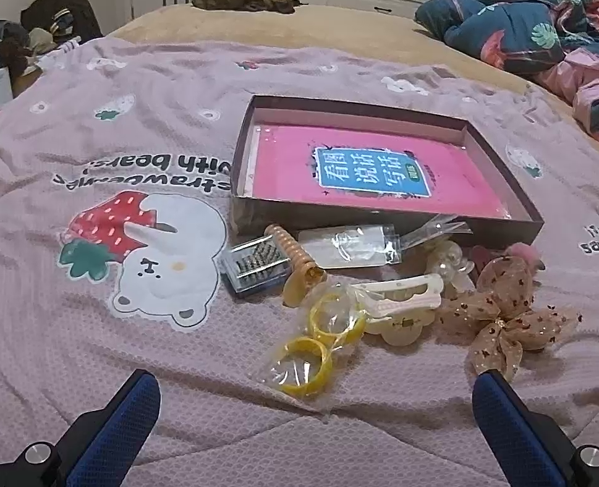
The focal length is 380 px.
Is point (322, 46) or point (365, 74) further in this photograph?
point (322, 46)

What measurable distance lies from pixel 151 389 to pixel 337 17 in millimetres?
1554

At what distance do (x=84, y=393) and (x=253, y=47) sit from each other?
28.41 inches

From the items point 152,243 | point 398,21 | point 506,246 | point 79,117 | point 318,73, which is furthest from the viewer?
point 398,21

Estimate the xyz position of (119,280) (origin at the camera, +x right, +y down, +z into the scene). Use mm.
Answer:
(-137, 26, 265)

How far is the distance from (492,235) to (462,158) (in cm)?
18.3

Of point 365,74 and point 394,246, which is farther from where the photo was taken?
point 365,74

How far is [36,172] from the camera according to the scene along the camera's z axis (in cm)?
36.4

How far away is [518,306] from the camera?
0.254 metres

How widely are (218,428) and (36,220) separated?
10.82 inches

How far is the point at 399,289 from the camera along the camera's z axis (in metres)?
0.262

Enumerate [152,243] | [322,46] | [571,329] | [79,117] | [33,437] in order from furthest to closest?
[322,46] > [79,117] > [152,243] > [571,329] > [33,437]

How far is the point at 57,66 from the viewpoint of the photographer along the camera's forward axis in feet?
2.114

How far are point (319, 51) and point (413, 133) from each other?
350mm

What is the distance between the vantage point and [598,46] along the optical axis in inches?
32.32

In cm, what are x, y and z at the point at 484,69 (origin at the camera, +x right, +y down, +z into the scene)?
(56.6, -55.2, 99.5)

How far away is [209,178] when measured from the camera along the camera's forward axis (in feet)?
1.253

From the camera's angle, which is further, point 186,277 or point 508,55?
point 508,55

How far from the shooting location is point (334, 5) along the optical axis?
2.354m

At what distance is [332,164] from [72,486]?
39.6cm

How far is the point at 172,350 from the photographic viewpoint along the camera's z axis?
0.230 metres

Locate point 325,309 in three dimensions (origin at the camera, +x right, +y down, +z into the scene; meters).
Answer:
(0.017, 0.043, 0.244)

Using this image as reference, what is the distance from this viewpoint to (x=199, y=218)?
336 mm
